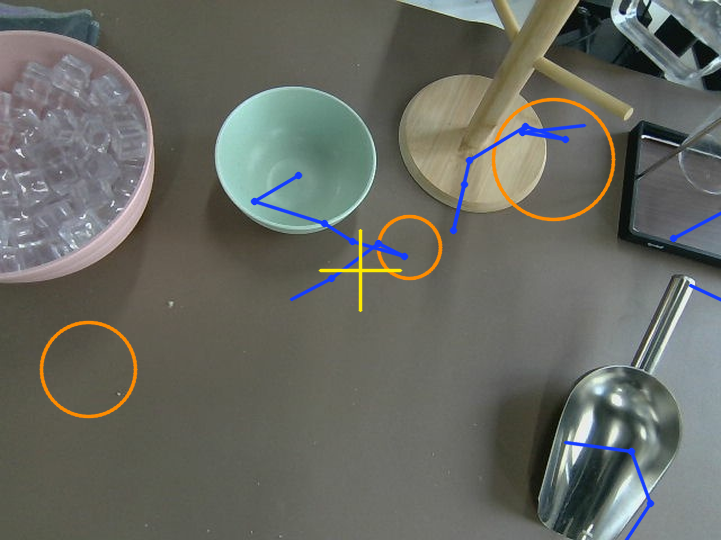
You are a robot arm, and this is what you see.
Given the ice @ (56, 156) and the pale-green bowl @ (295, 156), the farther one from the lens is the pale-green bowl.
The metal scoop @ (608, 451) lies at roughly 17.0 in from the camera.
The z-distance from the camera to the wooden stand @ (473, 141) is 19.7 in.
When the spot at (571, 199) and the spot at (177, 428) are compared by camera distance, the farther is the spot at (571, 199).
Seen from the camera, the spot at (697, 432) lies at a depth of 18.4 in.
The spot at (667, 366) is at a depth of 19.0 in.
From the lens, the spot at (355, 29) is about 21.7 in away.
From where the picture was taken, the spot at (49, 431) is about 15.9 in away.
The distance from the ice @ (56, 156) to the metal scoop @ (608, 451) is 20.2 in.
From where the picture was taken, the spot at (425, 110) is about 20.4 in away.
